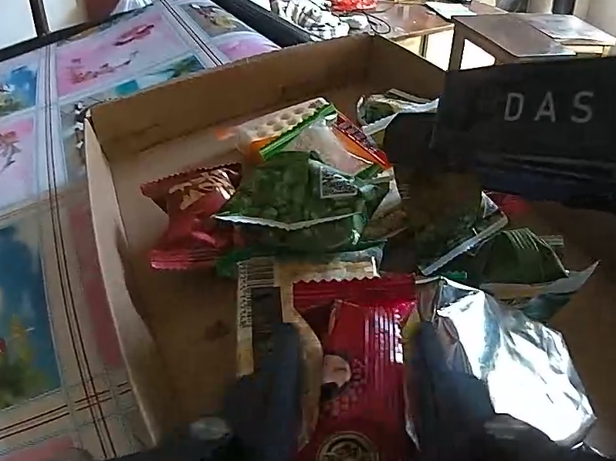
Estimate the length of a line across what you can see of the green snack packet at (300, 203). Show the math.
Real size: about 3.3 cm
Edge pixels: (295, 252), (307, 153)
Size in pixels = sqrt((307 - 295)^2 + (252 - 153)^2) = 100 px
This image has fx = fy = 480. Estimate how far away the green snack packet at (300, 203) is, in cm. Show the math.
Distance from the camera = focal length * real size / size in pixels = 480 * 3.3 / 100 = 15.8 cm
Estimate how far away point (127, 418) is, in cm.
15.3
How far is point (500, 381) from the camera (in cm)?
12.7
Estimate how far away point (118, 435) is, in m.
0.147
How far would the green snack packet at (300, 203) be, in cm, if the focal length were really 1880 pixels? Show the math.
Distance from the camera = focal length * real size / size in pixels = 1880 * 3.3 / 100 = 62.0 cm
